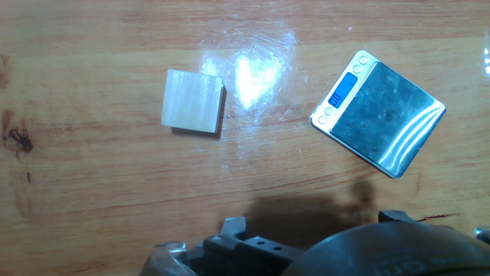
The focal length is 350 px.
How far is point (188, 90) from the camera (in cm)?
36.9
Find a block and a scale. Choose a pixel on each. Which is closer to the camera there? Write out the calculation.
Block: at (193, 98), depth: about 36.9 cm
Scale: at (377, 113), depth: about 41.0 cm
Compare the depths: 36.9 < 41.0
Answer: block
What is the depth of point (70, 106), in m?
0.426
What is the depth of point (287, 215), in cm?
42.8
